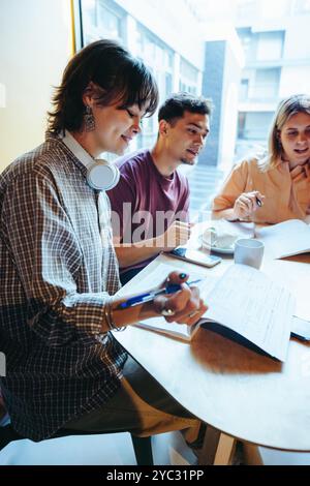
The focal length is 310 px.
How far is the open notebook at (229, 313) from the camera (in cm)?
69.9
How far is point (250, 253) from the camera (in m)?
0.941
